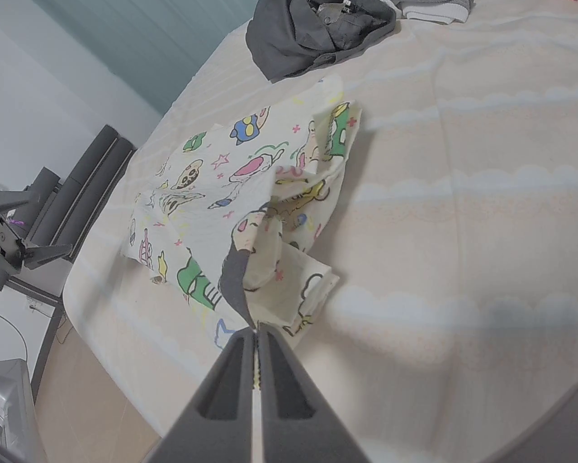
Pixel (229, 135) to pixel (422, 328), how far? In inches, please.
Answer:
Around 9.8 in.
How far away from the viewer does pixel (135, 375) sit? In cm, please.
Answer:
Roughly 18.5 cm.
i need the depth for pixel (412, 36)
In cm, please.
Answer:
It's about 21.7 cm away.
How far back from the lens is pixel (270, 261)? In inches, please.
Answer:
4.6 in, roughly.
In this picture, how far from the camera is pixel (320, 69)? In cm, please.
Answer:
28.6 cm from the camera.
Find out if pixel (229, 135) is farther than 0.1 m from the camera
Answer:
yes
